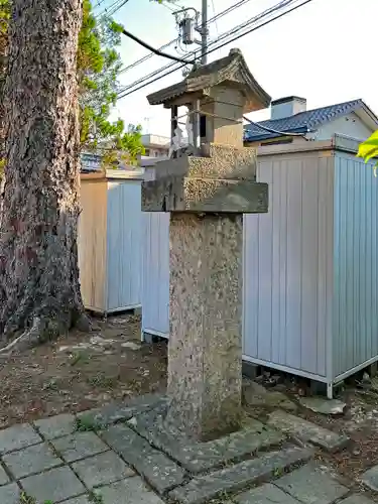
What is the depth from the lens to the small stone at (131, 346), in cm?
432.6
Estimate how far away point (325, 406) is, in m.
3.02
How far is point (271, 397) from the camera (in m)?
3.09
